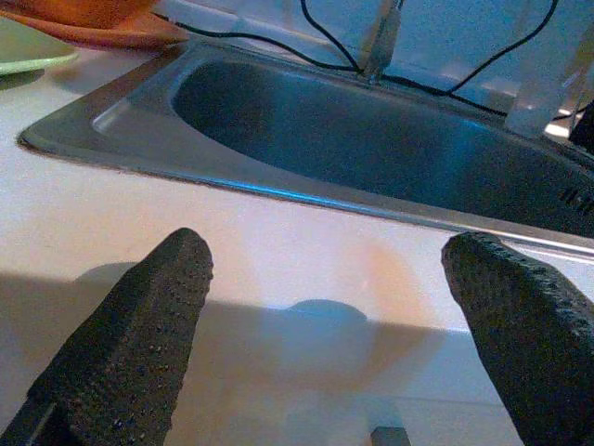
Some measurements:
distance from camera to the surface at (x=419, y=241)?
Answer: The camera is 16.2 cm from the surface at (x=419, y=241).
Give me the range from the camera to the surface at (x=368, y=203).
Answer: It's 18.1 cm away.
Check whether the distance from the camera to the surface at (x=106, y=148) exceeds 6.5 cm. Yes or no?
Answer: yes
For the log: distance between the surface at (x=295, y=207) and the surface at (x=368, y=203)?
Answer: Just about 4.1 cm.
